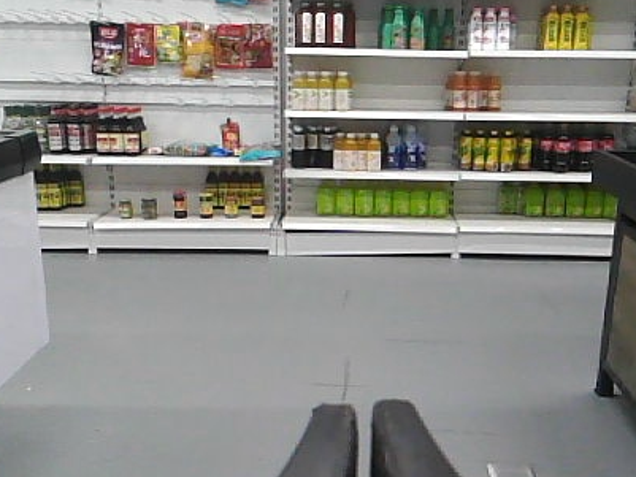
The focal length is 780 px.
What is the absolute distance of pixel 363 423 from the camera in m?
0.11

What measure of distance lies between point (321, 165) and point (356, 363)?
62.97 inches

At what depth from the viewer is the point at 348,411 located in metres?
0.11

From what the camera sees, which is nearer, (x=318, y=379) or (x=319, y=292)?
(x=318, y=379)

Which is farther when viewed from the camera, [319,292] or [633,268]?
[319,292]

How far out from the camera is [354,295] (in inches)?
131.20

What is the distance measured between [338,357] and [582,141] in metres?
1.98

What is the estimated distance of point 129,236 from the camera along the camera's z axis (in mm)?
3978

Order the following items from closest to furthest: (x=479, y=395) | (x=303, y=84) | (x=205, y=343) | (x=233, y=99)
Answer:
(x=479, y=395)
(x=205, y=343)
(x=303, y=84)
(x=233, y=99)

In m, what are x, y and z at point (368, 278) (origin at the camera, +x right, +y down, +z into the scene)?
(0.230, 0.183, 3.585)

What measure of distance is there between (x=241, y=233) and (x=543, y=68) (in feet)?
5.72

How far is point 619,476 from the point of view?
1.92 meters

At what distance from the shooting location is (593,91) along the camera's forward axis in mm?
4002

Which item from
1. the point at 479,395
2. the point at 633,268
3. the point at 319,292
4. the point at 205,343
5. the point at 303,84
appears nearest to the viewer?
the point at 633,268

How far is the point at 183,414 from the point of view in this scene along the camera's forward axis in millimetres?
2257

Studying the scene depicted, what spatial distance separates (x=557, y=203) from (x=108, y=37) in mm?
2444

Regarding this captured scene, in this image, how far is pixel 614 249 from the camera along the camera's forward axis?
2.23m

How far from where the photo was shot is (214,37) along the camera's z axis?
406.8 cm

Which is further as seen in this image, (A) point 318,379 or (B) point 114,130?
(B) point 114,130

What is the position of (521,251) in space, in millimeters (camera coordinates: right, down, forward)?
(1012, 63, 3882)

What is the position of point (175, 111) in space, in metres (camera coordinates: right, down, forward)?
(-0.746, -0.663, 4.181)

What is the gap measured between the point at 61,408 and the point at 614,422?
1.59 m

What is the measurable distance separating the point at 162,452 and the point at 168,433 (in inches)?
4.26
